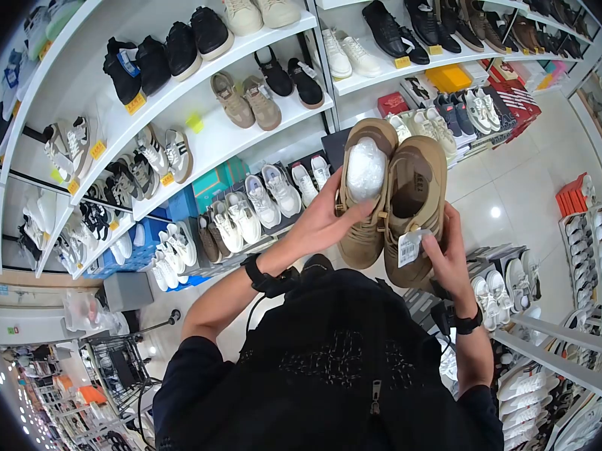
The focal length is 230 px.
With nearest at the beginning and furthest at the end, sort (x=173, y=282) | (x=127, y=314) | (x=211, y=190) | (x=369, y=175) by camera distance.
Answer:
1. (x=369, y=175)
2. (x=211, y=190)
3. (x=173, y=282)
4. (x=127, y=314)

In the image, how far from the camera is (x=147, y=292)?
1718mm

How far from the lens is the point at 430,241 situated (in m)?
0.285

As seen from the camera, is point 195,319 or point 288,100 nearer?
point 195,319

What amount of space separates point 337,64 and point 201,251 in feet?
3.776

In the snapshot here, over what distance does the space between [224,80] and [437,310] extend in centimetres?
102.8

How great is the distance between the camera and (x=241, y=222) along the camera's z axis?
3.413 feet

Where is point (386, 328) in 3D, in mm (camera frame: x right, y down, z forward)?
(110, 134, 266)

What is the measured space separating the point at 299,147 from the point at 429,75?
1077mm

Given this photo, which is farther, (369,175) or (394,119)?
(394,119)

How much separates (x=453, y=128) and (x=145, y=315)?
2705 millimetres

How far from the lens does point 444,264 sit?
290 mm

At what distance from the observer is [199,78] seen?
0.487 m

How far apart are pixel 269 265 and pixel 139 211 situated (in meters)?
1.003

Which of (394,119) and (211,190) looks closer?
(394,119)

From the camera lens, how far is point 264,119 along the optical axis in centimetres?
80.2

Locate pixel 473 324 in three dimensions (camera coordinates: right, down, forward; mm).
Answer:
(294, 171, 288)

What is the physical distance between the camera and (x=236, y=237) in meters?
1.073

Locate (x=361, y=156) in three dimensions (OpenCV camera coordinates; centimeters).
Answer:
(7.9, -9.2, 29.1)

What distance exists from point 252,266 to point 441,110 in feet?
3.945

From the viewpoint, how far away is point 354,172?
12.14 inches

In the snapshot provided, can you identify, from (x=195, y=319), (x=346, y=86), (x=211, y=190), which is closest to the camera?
(x=195, y=319)

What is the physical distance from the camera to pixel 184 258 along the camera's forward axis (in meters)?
1.144
